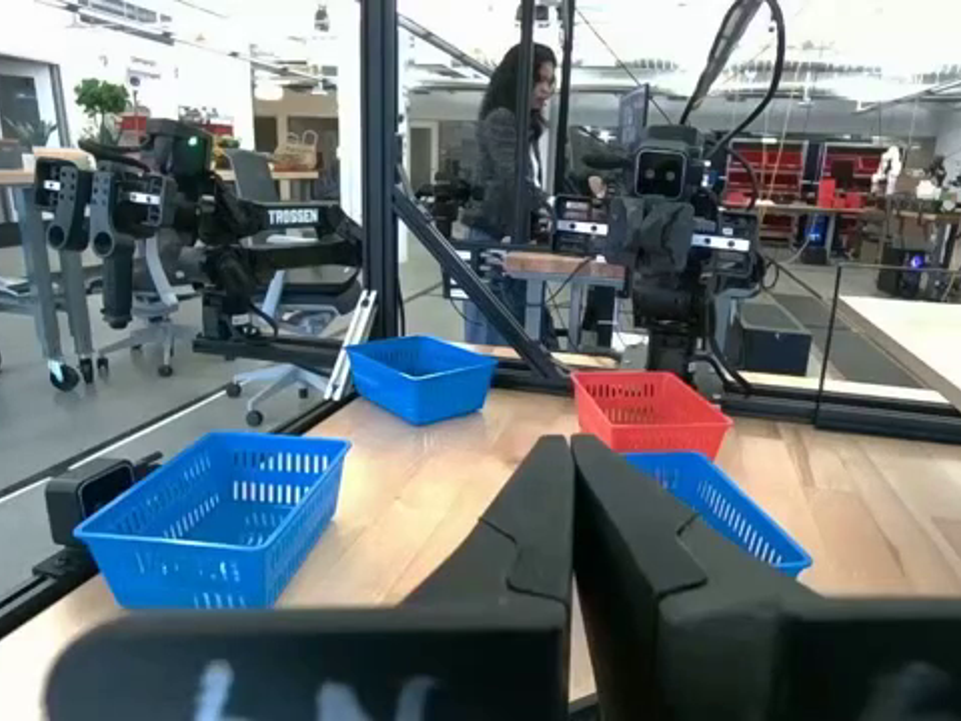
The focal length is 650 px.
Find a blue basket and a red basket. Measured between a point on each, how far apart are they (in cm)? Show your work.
Blue basket: pixel (437, 393), depth: about 68.2 cm
Red basket: pixel (641, 409), depth: about 68.5 cm
Difference in the image plane: about 21.5 cm
Depth difference = 68.5 - 68.2 = 0.3 cm
Distance = sqrt(difference in the image plane^2 + depth difference^2) = sqrt(21.5^2 + 0.3^2) = 21.5 cm
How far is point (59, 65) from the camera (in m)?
3.722
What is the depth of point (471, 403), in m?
0.715
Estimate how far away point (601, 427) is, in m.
0.572
